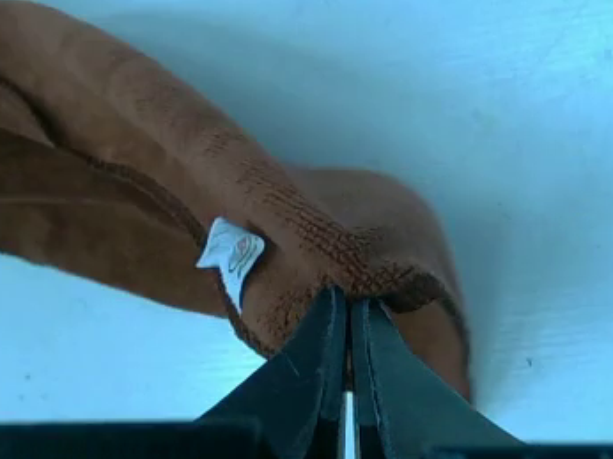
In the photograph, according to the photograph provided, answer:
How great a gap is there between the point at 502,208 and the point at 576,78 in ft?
0.218

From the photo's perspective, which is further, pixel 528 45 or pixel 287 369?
pixel 528 45

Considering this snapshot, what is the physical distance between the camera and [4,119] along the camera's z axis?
13.72 inches

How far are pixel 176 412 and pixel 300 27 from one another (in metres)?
0.225

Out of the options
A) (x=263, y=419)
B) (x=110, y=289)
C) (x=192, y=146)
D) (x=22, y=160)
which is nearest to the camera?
(x=263, y=419)

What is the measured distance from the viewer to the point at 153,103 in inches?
10.89

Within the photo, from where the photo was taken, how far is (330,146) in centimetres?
34.7

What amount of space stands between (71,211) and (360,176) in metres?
0.164

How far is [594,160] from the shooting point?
0.991 feet

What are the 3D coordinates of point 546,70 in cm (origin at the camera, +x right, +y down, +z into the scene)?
(10.7, -7.1, 30.4)

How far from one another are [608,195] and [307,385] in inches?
9.91

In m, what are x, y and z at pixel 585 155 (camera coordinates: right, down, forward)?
(0.125, -0.033, 0.303)

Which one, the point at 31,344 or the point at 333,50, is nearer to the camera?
the point at 333,50

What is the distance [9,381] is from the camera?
449 millimetres

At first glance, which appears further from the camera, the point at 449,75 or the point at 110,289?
the point at 110,289

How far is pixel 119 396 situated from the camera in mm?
419

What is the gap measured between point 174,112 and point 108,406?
0.742 ft

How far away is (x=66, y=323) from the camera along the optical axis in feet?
1.395

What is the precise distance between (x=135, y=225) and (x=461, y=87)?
182 mm

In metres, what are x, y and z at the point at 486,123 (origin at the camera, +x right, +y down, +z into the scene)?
(0.083, -0.049, 0.317)

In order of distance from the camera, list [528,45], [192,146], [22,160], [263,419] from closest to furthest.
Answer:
[263,419] < [192,146] < [528,45] < [22,160]

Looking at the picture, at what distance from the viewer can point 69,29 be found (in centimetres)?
32.7

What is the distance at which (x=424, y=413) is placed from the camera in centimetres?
8.2
